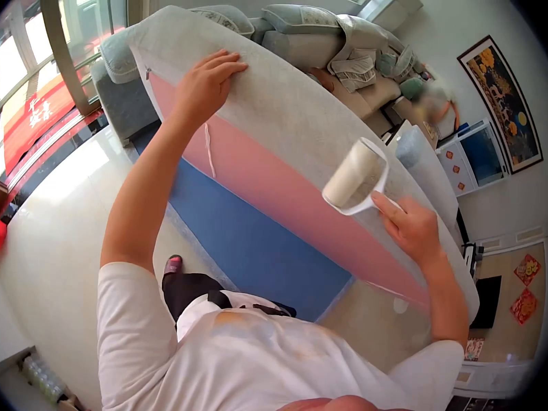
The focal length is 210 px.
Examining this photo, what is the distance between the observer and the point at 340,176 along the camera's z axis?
31.1 cm

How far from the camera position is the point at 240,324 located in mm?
280

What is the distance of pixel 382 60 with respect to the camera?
1.693 meters

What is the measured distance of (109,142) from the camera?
1.548m

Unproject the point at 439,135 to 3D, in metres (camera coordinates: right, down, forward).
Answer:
(2.356, -0.978, 2.157)

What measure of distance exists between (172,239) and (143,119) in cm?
69.4

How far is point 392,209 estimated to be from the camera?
27.1 centimetres

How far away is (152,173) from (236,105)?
0.574 feet

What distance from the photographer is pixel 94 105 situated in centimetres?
100.6

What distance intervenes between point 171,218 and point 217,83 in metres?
0.932

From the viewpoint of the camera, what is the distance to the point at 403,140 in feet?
3.766

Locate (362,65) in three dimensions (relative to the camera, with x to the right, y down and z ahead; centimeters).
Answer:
(83.1, -126.6, 147.7)

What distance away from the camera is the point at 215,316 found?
30.0 centimetres

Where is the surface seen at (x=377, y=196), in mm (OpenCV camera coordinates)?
(154, -13, 284)

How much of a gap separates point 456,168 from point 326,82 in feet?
8.548

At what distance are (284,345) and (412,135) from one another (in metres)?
1.393

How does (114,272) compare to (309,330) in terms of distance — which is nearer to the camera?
(114,272)

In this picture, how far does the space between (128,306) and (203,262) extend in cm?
88.8

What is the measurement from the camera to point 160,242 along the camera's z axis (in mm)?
1119
